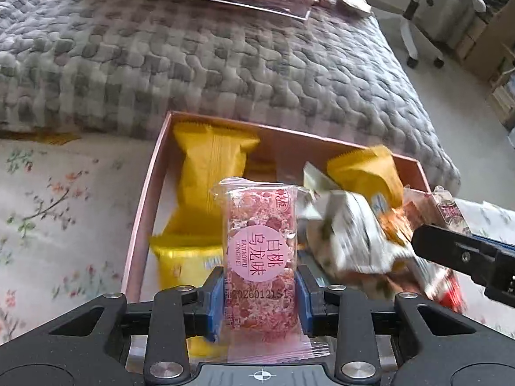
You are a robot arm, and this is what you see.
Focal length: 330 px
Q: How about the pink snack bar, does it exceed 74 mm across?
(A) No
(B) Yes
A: (A)
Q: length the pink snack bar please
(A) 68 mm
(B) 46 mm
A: (A)
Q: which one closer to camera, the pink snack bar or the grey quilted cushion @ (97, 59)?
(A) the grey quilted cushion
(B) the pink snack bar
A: (B)
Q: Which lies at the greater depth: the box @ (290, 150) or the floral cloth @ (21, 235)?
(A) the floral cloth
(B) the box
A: (B)
